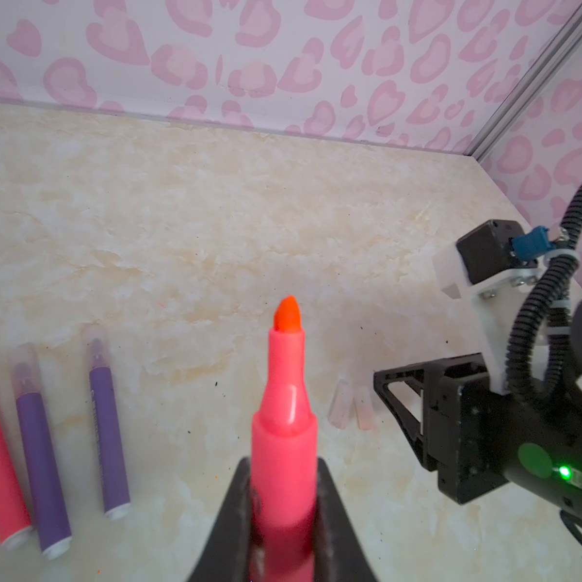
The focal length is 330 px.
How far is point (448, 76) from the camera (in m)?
0.588
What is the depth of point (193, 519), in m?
0.231
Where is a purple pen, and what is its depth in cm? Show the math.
Pixel: (51, 516)
Endpoints: (17, 346), (58, 555)
Size in the image = sqrt((58 - 17)^2 + (555 - 346)^2) = 213 px
Physical size ≈ 14.1 cm
Distance = focal length * physical size / size in the image = 330 * 14.1 / 213 = 21.8 cm
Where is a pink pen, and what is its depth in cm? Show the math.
Pixel: (283, 459)
Endpoints: (251, 438), (316, 439)
Size in the image = sqrt((316 - 251)^2 + (439 - 438)^2) = 65 px
Physical size ≈ 1.4 cm
Distance = focal length * physical size / size in the image = 330 * 1.4 / 65 = 7.1 cm
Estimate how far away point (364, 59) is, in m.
0.519
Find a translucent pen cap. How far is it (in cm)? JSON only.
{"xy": [22, 356], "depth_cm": 25.1}
